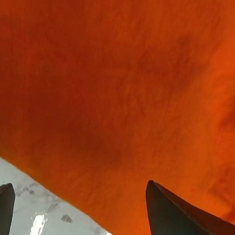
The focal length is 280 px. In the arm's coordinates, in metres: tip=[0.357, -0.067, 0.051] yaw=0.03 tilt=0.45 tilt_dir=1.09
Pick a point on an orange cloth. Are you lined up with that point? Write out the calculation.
Orange cloth: pixel (134, 91)
Spot straight below the gripper: (69, 167)
Offset right in the image ≈ 0.039 m
Offset up in the image ≈ 0.045 m
Image right, in the arm's axes = (cos(yaw), sin(yaw)) = (cos(0.03), sin(0.03)) = (1.000, 0.030)
Image up, in the arm's axes = (-sin(yaw), cos(yaw)) = (-0.030, 1.000)
Move = offset right × image right + offset up × image up = 0.039 × (1.000, 0.030) + 0.045 × (-0.030, 1.000) = (0.038, 0.046) m
Goal = tip + move = (0.357, -0.067) + (0.038, 0.046) = (0.395, -0.021) m
Distance to move = √(0.038² + 0.046²) = 0.060 m
Lined up (within 0.02 m)? 0.060 ≥ 0.02, so no
